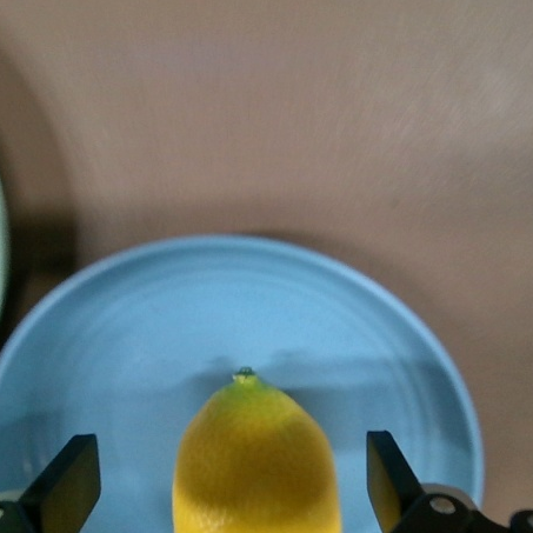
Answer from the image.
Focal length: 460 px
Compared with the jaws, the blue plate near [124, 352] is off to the left.
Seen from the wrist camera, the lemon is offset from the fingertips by 0.008 meters to the right.
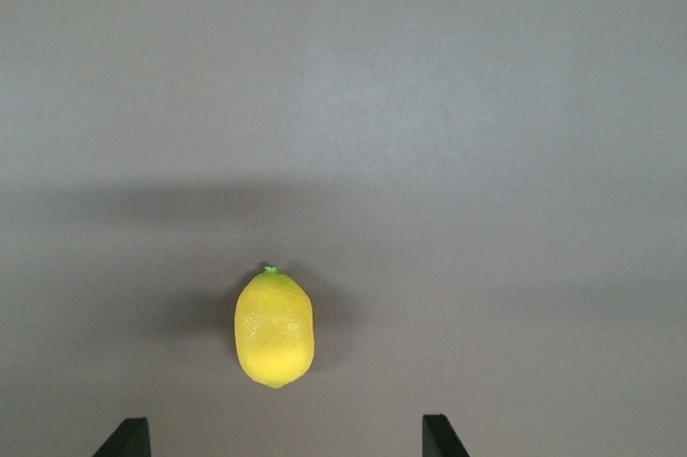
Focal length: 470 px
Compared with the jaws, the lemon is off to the left.
